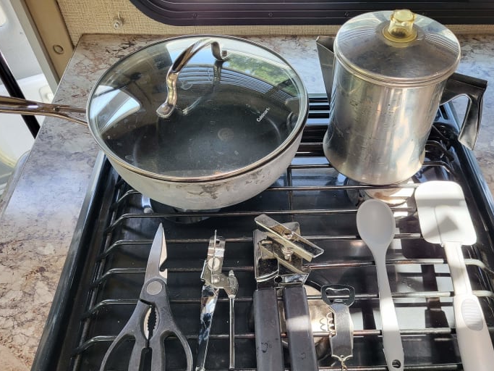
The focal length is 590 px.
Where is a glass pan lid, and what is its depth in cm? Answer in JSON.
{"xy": [203, 109], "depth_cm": 68.3}
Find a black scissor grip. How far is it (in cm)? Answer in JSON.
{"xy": [160, 352], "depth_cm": 59.9}
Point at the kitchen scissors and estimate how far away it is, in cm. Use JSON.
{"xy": [149, 336], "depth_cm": 63.3}
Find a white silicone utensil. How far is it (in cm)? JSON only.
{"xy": [378, 246], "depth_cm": 70.3}
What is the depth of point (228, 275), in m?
0.678
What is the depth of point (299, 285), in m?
0.654
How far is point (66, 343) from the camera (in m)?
0.636
